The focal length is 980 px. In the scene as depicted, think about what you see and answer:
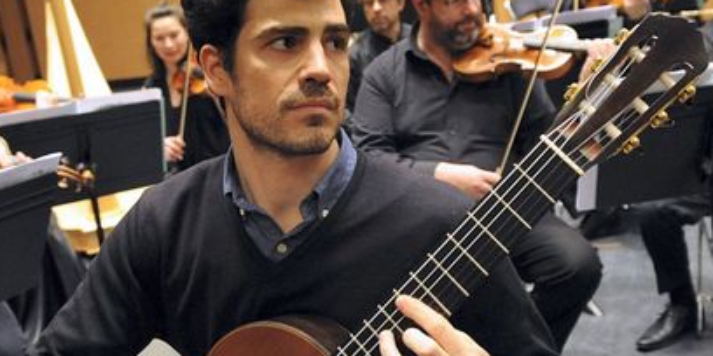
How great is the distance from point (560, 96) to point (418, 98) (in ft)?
3.40

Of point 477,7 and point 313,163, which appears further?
point 477,7

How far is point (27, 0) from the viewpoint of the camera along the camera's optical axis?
1074 centimetres

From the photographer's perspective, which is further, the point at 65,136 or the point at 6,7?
the point at 6,7

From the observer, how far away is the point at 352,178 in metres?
1.55

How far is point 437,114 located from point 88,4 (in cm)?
819

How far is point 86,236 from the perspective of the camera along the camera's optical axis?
14.9 ft

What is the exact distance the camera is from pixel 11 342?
317 cm

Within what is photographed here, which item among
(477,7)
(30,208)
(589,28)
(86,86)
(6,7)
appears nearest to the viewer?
(30,208)

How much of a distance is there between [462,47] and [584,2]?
2425 mm

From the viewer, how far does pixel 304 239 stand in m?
1.50

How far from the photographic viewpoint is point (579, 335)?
12.4 feet

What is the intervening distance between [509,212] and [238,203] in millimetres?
484

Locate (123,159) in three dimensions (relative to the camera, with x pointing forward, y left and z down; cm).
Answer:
(360, 85, -7)

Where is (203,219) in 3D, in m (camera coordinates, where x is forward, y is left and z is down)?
(1.60, 0.25, 0.07)

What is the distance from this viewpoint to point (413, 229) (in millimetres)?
1485

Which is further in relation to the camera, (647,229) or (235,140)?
(647,229)

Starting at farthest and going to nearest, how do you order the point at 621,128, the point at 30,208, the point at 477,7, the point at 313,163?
the point at 477,7 > the point at 30,208 > the point at 313,163 > the point at 621,128

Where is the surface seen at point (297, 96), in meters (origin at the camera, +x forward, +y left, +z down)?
(1.48, 0.09, -0.12)

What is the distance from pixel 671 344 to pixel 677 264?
0.30 meters

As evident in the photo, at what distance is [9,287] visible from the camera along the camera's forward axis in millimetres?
2676

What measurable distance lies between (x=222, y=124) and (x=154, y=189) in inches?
115

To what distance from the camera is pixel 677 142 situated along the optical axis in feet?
8.89
